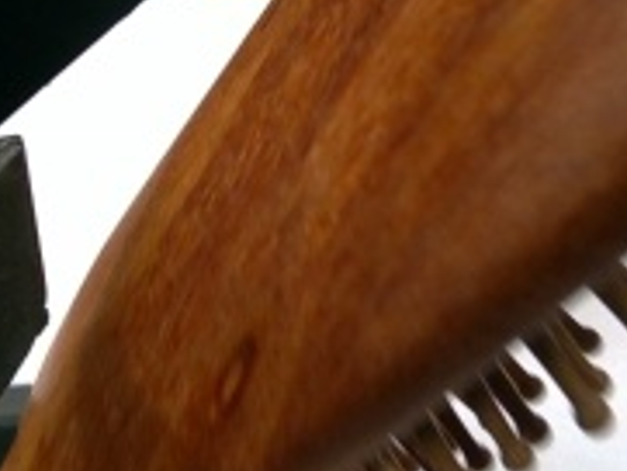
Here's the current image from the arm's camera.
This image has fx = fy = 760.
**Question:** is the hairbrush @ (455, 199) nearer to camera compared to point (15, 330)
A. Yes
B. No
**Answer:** A.

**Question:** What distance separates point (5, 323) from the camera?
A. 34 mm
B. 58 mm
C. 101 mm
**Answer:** C.

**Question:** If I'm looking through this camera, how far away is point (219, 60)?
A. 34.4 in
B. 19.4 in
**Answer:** B.

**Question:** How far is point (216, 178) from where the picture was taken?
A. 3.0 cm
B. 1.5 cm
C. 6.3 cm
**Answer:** C.

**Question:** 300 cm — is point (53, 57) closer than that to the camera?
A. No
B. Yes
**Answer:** B.

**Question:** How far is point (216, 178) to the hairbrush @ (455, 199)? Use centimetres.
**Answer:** 2.8 cm

